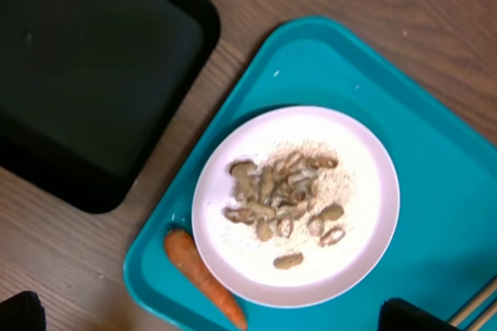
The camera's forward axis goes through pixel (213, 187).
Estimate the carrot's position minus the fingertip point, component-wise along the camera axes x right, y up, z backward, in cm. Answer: (-2.7, -1.5, -20.7)
